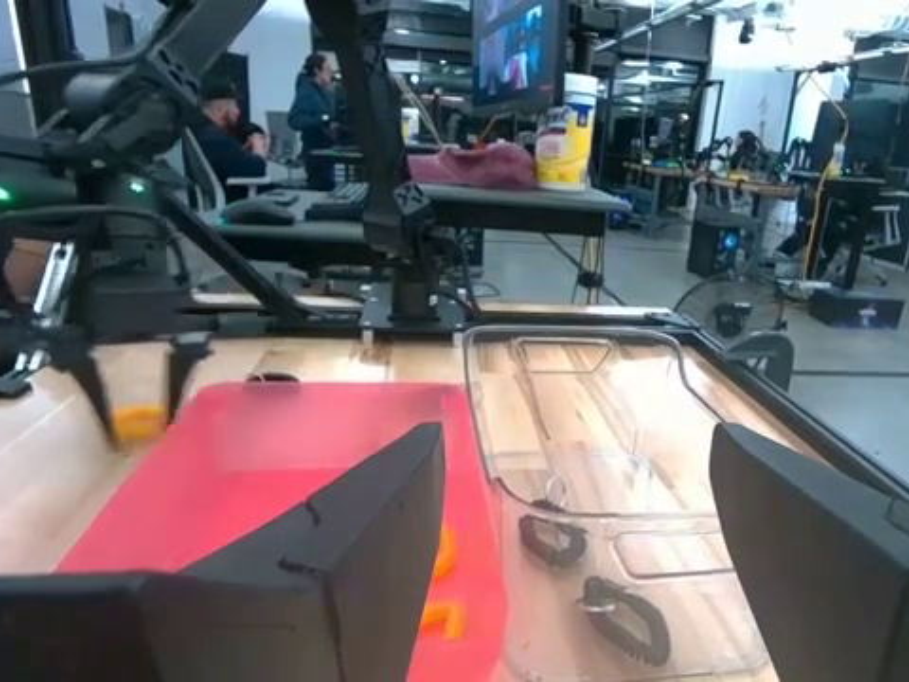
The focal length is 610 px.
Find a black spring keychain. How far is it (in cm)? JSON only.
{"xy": [608, 597], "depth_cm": 35.9}
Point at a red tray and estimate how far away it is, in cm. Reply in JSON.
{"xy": [267, 438], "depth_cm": 44.4}
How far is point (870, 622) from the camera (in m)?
0.066
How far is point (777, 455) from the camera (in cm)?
8.9
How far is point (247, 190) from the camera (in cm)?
332.7
